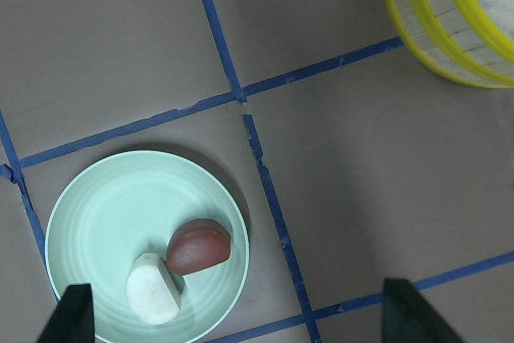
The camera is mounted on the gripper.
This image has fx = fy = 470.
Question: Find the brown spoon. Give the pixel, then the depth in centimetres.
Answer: This image doesn't seem to have a brown spoon in it.

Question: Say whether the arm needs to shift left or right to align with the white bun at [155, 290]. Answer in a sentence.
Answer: In this image, the white bun at [155, 290] sits on the gripper's left.

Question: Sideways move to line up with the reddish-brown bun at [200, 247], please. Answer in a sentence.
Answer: To line the gripper up with the reddish-brown bun at [200, 247], it needs to move 1.2 cm to the left.

